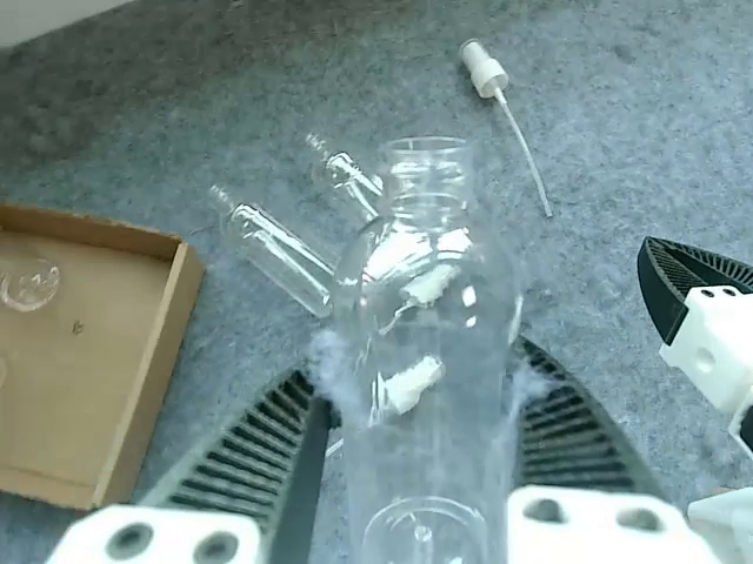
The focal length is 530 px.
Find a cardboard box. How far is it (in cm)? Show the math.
Position in the image: (159, 341)
Opposite edges: (64, 507), (104, 220)
Apparent size = sqrt((104 - 64)^2 + (507 - 220)^2) = 290 px
Real size: about 16.2 cm
Depth = focal length * real size / apparent size = 530 * 16.2 / 290 = 29.6 cm
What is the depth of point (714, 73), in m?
0.399
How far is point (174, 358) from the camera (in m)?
0.335
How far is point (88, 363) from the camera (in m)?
0.340
